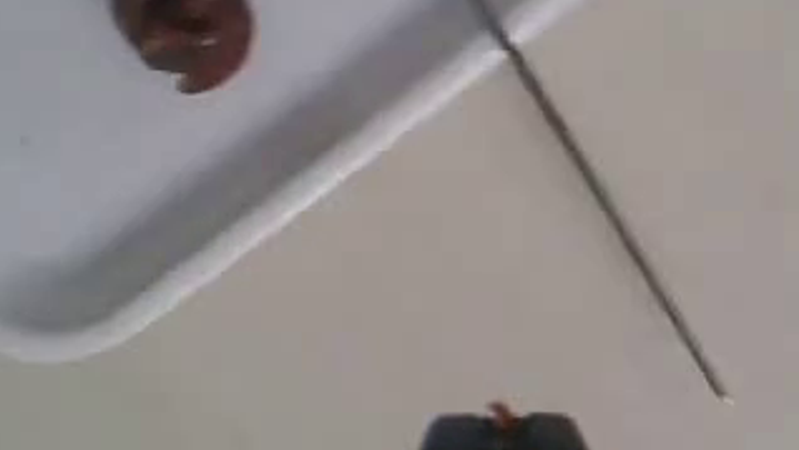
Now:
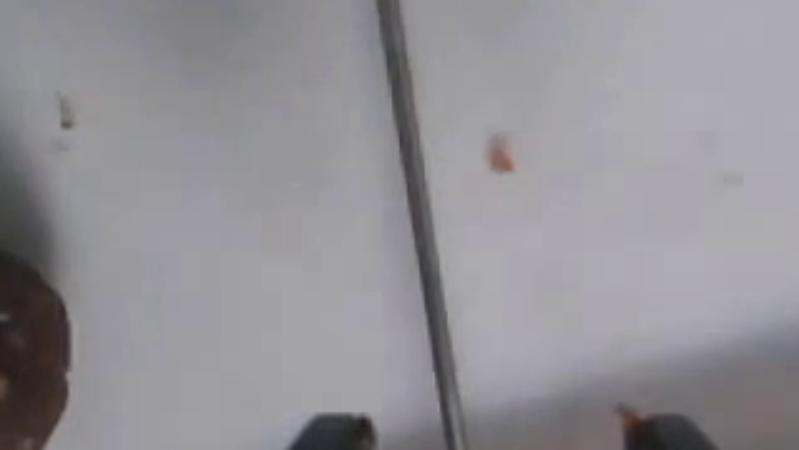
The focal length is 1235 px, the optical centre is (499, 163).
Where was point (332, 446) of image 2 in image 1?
on the gripper
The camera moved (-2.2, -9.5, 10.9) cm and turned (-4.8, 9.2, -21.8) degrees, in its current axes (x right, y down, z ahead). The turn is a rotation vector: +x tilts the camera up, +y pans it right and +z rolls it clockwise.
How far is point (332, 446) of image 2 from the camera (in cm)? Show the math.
In image 1: it moves with the camera, so can't triangulate
Depth by eye: about 10.6 cm
